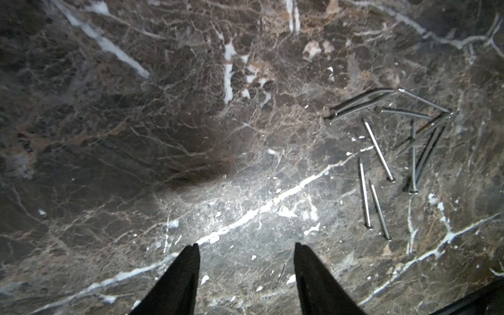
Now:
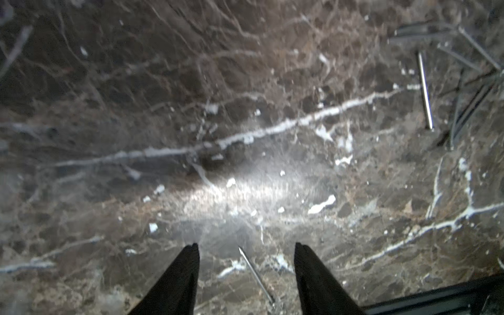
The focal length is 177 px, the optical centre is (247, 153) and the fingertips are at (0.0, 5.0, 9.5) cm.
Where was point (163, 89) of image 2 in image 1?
[123, 221]
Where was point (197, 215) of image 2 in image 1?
out of view
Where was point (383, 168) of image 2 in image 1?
[353, 225]
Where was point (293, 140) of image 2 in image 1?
[258, 226]
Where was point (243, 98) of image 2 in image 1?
[201, 206]
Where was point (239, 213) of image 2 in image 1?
[218, 302]
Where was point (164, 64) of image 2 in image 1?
[120, 201]
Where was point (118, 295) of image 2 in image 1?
out of view
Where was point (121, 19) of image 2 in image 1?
[71, 176]
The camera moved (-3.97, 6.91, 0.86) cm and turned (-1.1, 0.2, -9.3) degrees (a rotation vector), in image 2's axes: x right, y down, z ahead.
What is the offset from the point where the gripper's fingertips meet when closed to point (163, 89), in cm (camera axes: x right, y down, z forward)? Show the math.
In image 1: (123, 221)
Lens distortion: small, but non-square pixels can throw off triangulation
Depth by eye ≈ 12.0 cm
Right of the camera ≈ -5.7 cm
Down from the camera ≈ -4.1 cm
Offset = (right, down, depth) - fingertips = (-5.7, -4.1, 12.0) - (0.0, 5.0, 9.5) = (-5.7, -9.1, 2.5) cm
Is that point where the fingertips would close? no
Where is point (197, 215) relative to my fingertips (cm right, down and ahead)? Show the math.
In image 1: out of view, so can't triangulate
Depth by eye ≈ 14.6 cm
Right of the camera ≈ -4.2 cm
Down from the camera ≈ 4.8 cm
Offset = (right, down, depth) - fingertips = (-4.2, 4.8, 14.6) - (0.0, 5.0, 9.5) = (-4.2, -0.2, 5.1) cm
Is that point where the fingertips would close? no
